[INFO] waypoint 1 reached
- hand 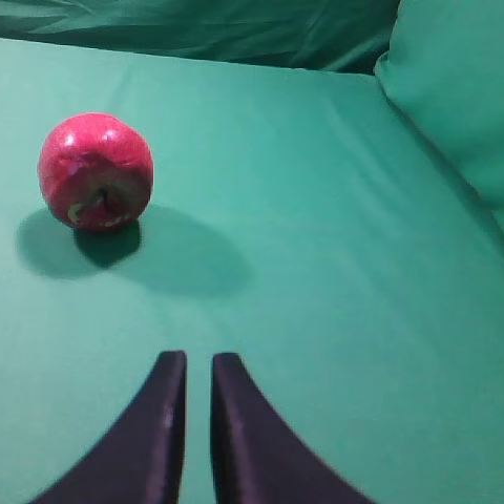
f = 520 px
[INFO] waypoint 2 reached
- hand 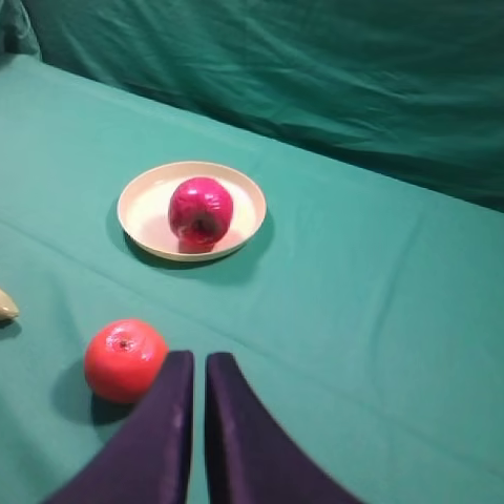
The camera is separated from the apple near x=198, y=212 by five hundred sixty-nine millimetres.
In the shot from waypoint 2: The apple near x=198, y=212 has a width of seventy-three millimetres.
